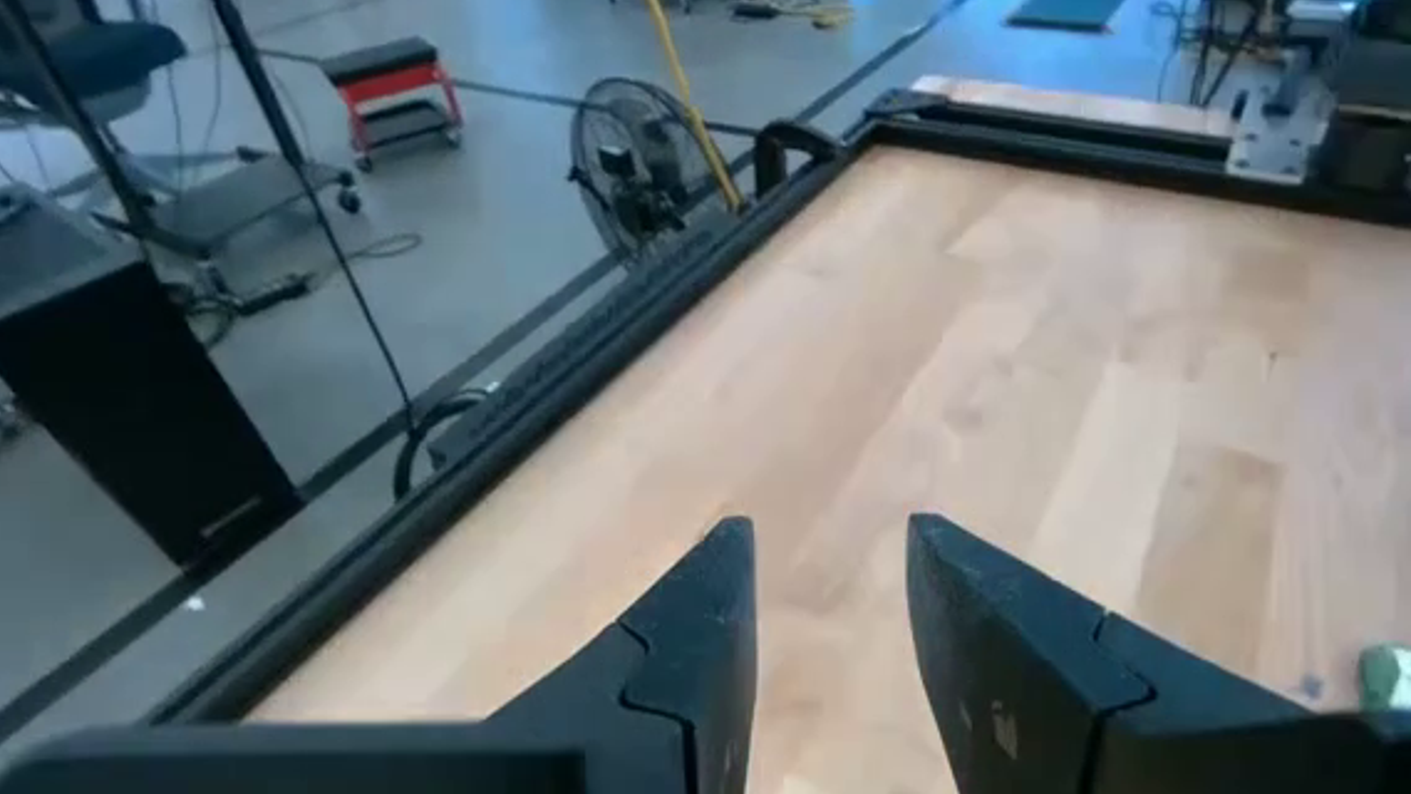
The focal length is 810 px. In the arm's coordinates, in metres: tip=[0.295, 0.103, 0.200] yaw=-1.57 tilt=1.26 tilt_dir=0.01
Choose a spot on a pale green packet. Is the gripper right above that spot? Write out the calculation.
Pale green packet: at (1407, 676)
Where the gripper would land: below the image
Offset right in the image ≈ 0.226 m
Offset up in the image ≈ 0.096 m
Image right, in the arm's axes = (cos(yaw), sin(yaw)) = (cos(-1.57), sin(-1.57)) = (0.001, -1.000)
Image up, in the arm's axes = (-sin(yaw), cos(yaw)) = (1.000, 0.001)
Move = offset right · image right + offset up · image up = 0.226 · (0.001, -1.000) + 0.096 · (1.000, 0.001) = (0.096, -0.226) m
Goal = tip + move = (0.295, 0.103) + (0.096, -0.226) = (0.391, -0.123) m
Distance to move = √(0.096² + (-0.226)²) = 0.246 m
Lined up (within 0.02 m)? 0.246 ≥ 0.02, so no
